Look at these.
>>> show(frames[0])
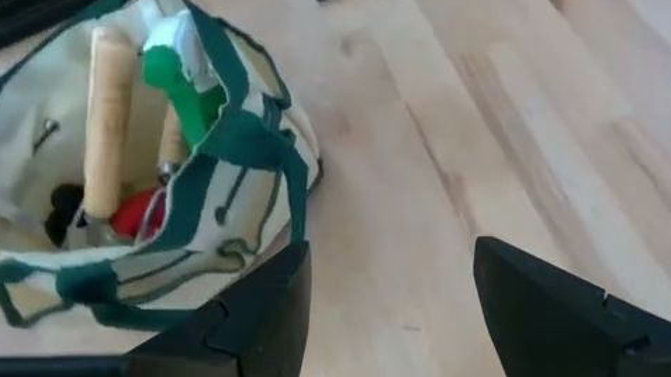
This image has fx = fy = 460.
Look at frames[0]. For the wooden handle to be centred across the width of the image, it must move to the right.
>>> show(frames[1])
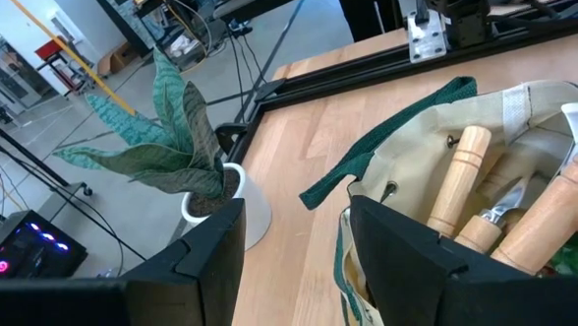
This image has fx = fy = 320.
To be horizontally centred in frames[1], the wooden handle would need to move left.
